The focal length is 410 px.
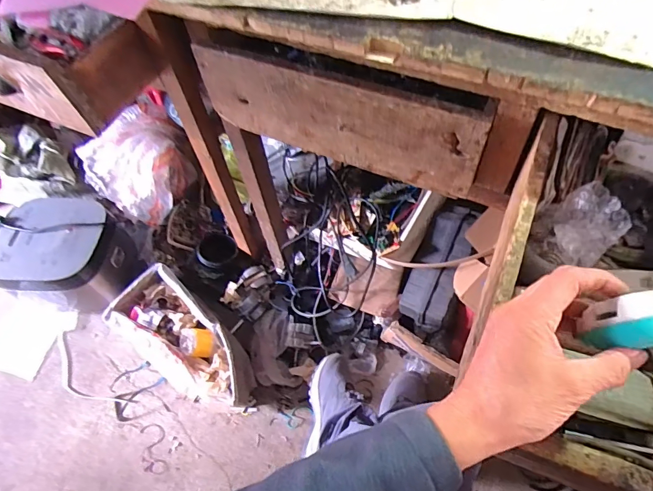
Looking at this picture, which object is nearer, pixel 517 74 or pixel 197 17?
pixel 517 74

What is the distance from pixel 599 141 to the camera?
1.522 ft

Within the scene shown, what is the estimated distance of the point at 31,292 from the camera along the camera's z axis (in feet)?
3.716

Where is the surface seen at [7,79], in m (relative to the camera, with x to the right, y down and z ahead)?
(-0.497, -0.256, 0.648)

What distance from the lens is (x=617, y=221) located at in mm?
412

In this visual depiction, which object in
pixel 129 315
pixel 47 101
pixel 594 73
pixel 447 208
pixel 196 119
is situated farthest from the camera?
pixel 129 315

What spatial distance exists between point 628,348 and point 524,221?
153mm

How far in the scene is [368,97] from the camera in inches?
19.56

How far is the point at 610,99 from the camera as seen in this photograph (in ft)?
1.145

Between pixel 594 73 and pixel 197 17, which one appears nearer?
pixel 594 73

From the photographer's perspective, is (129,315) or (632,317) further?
(129,315)

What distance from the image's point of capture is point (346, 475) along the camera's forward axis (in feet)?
0.901

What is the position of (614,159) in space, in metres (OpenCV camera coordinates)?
(0.321, -0.095, 0.469)

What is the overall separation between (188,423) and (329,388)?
40.9cm

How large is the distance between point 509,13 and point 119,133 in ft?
3.586

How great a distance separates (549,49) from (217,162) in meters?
0.663

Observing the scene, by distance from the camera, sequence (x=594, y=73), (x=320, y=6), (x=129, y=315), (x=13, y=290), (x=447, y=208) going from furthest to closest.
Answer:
(x=13, y=290) > (x=129, y=315) > (x=447, y=208) > (x=320, y=6) > (x=594, y=73)

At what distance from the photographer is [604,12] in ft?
1.324

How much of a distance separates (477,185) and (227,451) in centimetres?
85.3

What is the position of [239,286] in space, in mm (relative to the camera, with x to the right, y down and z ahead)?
(-225, 106, 1055)

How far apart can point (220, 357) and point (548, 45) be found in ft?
2.724

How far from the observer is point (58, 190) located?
47.40 inches

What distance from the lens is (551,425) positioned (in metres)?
0.264
